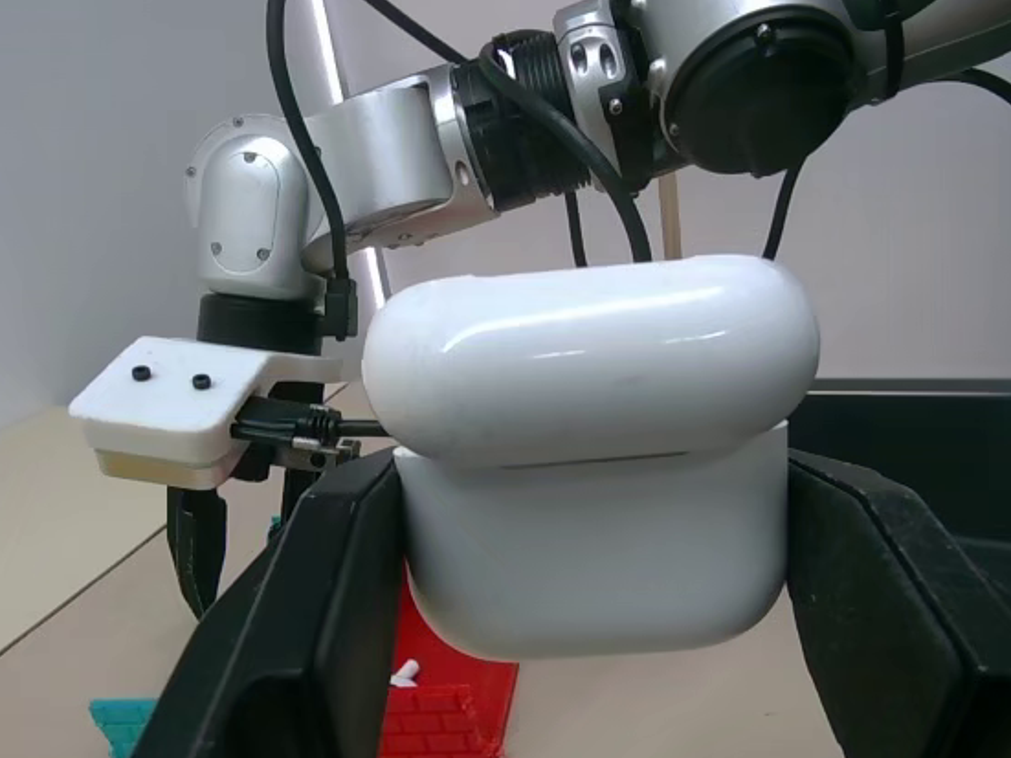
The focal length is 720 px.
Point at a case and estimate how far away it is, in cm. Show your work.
Position in the image: (593, 468)
Endpoints: (400, 478), (785, 444)
Size in pixels = sqrt((785 - 400)**2 + (478 - 444)**2) = 386 px
Actual size ~ 4.8 cm
Depth = focal length * actual size / size in pixels = 720 * 4.8 / 386 = 9.0 cm
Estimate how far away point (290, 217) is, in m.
0.27
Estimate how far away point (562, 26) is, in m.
0.26
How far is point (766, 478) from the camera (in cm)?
8.7
